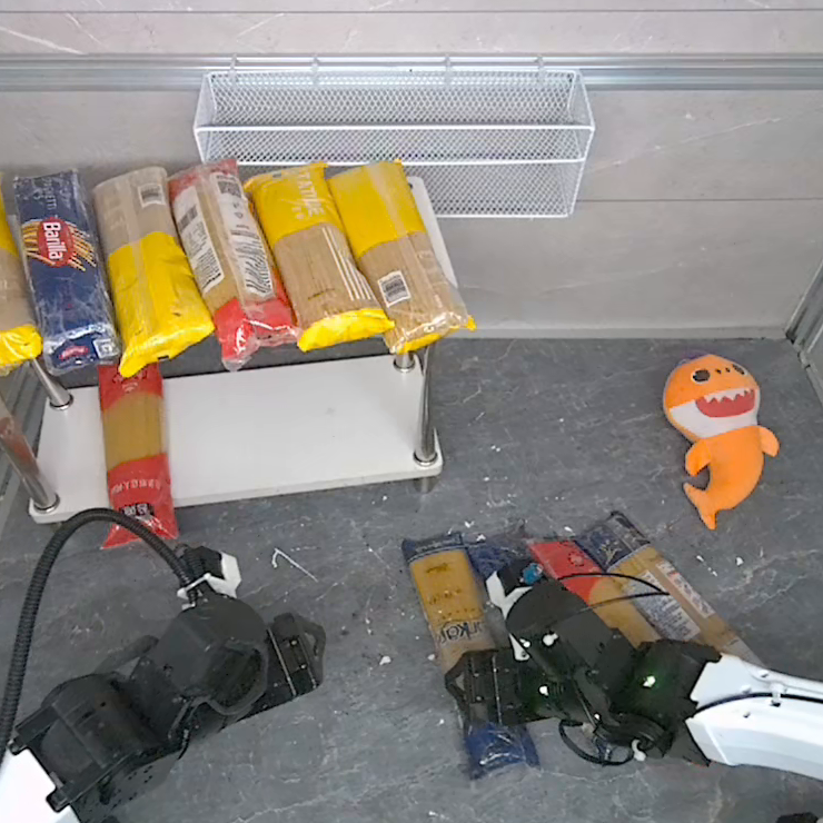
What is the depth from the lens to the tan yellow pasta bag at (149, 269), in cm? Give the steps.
Opposite edges: (105, 279), (193, 259)
Physical size: about 8.4 cm
Size in the image = sqrt((193 - 105)^2 + (279 - 259)^2) = 90 px
Focal length: about 810 px
Distance = focal length * physical size / size in the image = 810 * 8.4 / 90 = 75.6 cm
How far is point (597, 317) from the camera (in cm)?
125.8
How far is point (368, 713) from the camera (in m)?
0.872
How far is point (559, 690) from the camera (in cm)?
69.7
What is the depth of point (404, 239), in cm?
78.5
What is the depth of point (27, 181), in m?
0.847
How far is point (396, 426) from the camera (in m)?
1.050
